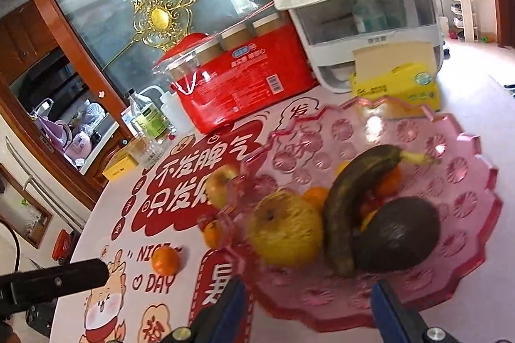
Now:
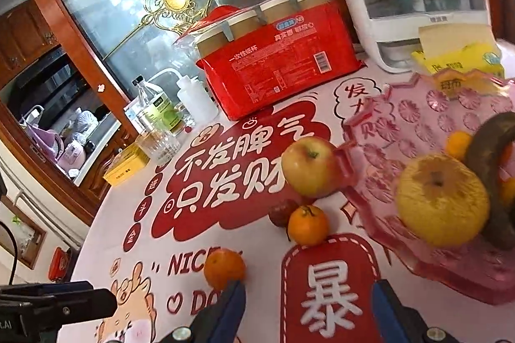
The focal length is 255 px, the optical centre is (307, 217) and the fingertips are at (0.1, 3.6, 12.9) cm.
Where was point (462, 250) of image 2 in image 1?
[289, 272]
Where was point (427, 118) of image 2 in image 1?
[327, 147]
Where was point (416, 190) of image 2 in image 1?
[252, 222]
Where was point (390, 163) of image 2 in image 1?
[279, 190]
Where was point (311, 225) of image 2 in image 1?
[215, 235]
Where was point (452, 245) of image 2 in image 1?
[279, 267]
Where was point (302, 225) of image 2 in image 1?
[209, 235]
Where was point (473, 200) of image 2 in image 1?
[286, 235]
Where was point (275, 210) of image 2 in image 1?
[200, 221]
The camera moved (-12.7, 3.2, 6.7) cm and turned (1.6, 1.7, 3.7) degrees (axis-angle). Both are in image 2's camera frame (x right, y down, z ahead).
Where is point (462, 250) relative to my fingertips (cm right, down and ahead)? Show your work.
In image 1: (289, 272)
Lens distortion: too large to triangulate
Depth by eye ≈ 16.0 cm
Right of the camera ≈ 11.3 cm
Down from the camera ≈ 2.4 cm
Offset = (right, down, depth) - fingertips = (11.3, 2.4, 16.0) - (0.1, 3.6, 12.9) = (11.2, -1.2, 3.1) cm
Is that point where the fingertips would close? no
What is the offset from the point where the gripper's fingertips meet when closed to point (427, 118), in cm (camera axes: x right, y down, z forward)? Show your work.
In image 1: (327, 147)
Lens distortion: too large to triangulate
Depth by eye ≈ 25.6 cm
Right of the camera ≈ 13.8 cm
Down from the camera ≈ -11.5 cm
Offset = (right, down, depth) - fingertips = (13.8, -11.5, 25.6) - (0.1, 3.6, 12.9) = (13.7, -15.1, 12.7) cm
Is that point where the fingertips would close? no
